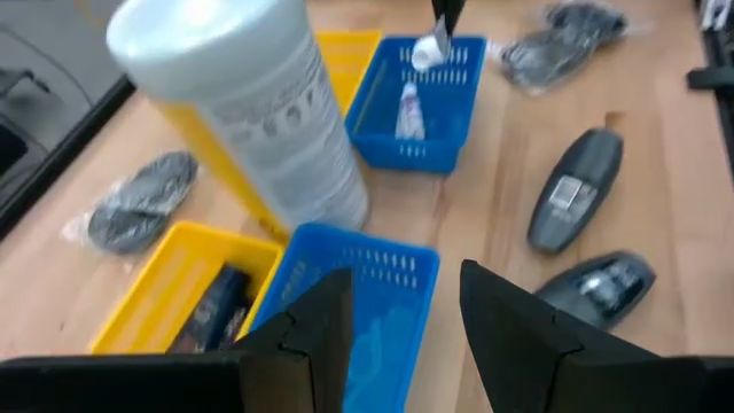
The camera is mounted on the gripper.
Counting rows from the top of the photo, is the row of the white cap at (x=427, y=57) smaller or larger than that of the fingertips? smaller
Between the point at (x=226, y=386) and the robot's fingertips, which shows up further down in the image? the point at (x=226, y=386)
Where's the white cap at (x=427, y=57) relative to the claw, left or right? right
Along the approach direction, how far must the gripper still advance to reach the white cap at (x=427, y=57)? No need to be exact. ~23 centimeters
